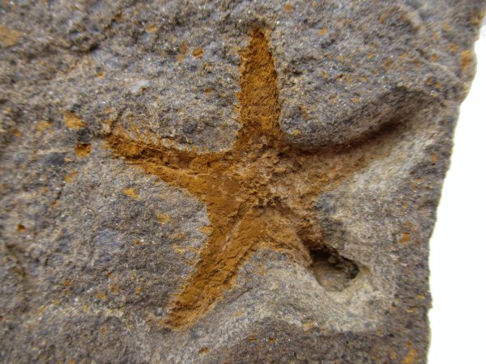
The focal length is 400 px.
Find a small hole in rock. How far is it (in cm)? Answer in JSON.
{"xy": [333, 269], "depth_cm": 5.4}
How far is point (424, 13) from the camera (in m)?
0.045
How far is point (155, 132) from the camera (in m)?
0.047
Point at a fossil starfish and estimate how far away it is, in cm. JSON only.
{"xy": [245, 187], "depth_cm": 5.0}
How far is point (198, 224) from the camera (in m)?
0.048
